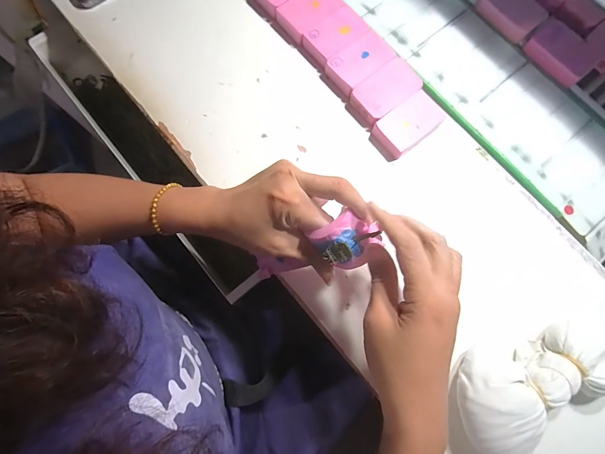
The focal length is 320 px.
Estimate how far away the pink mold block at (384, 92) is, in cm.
35.0
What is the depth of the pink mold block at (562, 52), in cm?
36.3
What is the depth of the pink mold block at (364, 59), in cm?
36.6
